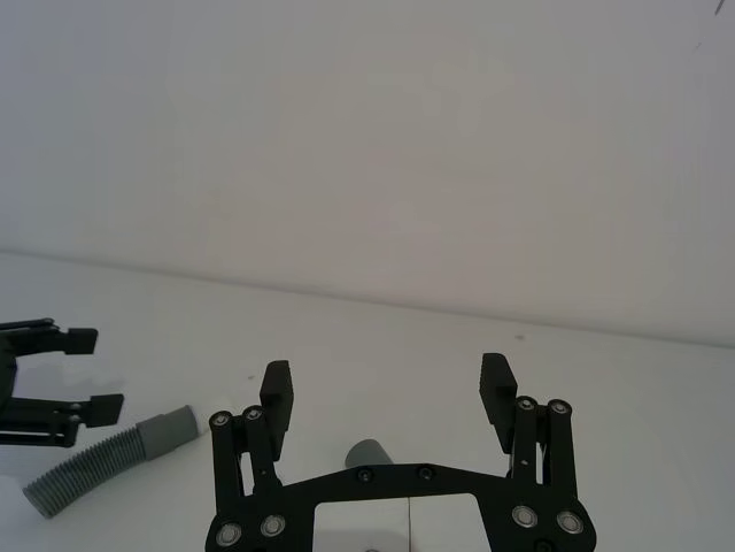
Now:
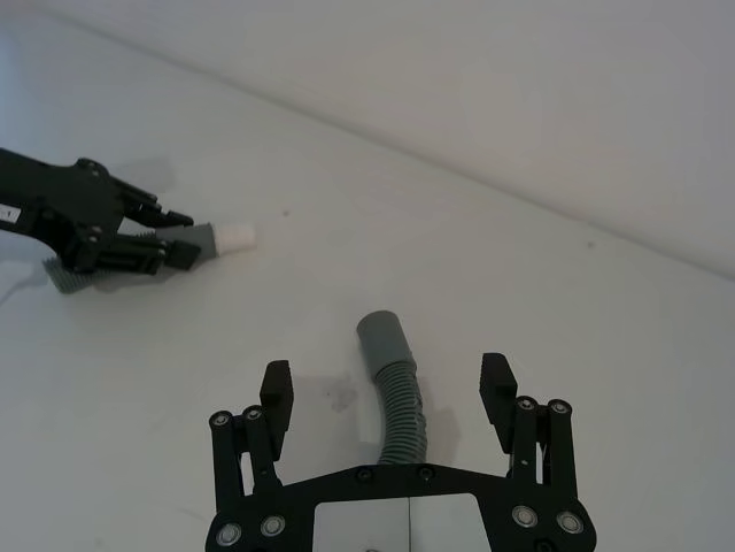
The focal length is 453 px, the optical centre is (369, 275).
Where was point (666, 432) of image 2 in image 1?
[637, 482]
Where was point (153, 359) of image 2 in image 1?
out of view
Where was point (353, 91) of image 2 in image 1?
[284, 259]
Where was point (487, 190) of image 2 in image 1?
[421, 314]
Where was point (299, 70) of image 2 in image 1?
[233, 251]
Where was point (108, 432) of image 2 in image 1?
out of view
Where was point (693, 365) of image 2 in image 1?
[634, 416]
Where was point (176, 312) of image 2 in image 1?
[168, 498]
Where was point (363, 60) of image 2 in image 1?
[288, 233]
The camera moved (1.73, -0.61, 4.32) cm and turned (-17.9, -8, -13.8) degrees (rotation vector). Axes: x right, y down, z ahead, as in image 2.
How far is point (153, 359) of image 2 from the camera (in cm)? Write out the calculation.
In image 1: out of view, so can't triangulate
Depth by eye ≈ 25.9 cm
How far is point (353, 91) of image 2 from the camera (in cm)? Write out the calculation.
In image 1: (284, 259)
Lens distortion: small
Without the rotation = (284, 259) rotated by (17.9, 8, 13.8) degrees = (369, 100)
Parallax in x = 369 - 353 = 16 px
Pixels from centre = 369 - 369 = 0 px
Depth = (focal length · move right - pixels from centre · move ahead) / parallax = (453 · 1.73 - 0 · 4.32) / 16 = (783.69 - 0) / 16 = 783.69 / 16 = 49.0 cm
